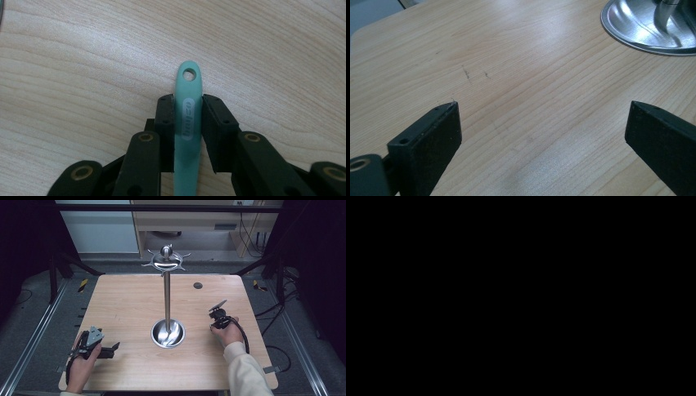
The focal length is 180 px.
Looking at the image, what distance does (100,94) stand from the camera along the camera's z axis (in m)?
0.111

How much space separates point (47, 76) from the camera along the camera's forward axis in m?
0.110

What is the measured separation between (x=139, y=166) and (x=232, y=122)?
40 mm

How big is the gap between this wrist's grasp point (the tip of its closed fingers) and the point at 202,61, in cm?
3.1

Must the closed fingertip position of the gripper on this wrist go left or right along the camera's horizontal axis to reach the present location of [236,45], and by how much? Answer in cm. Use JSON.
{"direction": "right", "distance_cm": 3.2}

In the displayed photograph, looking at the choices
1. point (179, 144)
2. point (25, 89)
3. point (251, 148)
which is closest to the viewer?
point (251, 148)

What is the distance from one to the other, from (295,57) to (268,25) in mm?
28

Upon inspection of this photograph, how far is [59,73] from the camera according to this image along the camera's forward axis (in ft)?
0.363

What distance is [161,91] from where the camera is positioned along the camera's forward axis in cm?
11.3

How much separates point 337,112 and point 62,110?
0.177m

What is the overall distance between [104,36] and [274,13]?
0.110 meters

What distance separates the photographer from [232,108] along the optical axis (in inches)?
4.47

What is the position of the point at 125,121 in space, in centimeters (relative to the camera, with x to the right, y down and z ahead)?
(-2.9, 1.5, 11.2)

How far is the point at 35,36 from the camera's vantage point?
11.0 centimetres

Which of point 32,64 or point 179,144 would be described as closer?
point 179,144

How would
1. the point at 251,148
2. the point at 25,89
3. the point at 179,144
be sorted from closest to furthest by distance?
the point at 251,148
the point at 179,144
the point at 25,89

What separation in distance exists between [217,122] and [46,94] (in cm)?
10.5

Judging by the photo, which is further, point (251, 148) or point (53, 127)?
point (53, 127)

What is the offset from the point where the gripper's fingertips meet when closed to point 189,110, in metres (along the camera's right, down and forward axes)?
(-0.001, 0.000, -0.022)

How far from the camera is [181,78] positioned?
3.71 inches

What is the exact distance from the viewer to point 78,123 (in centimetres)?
11.1

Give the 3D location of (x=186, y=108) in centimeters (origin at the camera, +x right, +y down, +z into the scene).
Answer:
(0.7, 0.6, 9.0)

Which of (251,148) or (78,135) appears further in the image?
(78,135)

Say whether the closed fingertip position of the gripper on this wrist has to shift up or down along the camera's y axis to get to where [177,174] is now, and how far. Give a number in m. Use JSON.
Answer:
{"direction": "down", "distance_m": 0.033}

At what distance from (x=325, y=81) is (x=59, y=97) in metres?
0.172

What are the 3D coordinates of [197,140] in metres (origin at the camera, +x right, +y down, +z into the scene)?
(0.013, 0.022, 0.090)

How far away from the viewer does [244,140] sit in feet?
0.219
